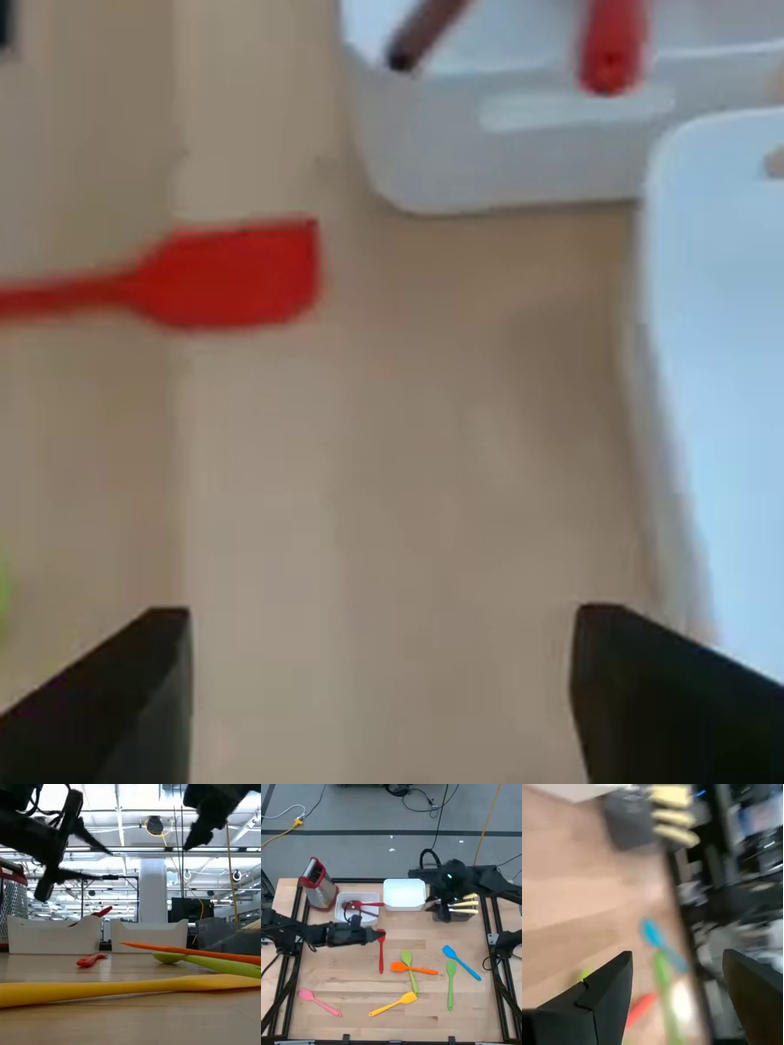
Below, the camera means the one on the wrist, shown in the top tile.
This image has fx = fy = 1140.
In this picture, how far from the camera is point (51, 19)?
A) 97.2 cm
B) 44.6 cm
B
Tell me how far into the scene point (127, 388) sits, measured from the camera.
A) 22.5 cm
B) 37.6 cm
B
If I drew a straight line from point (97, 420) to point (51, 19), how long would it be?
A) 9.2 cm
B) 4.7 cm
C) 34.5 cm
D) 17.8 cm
D
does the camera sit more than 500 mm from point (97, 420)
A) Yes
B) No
B
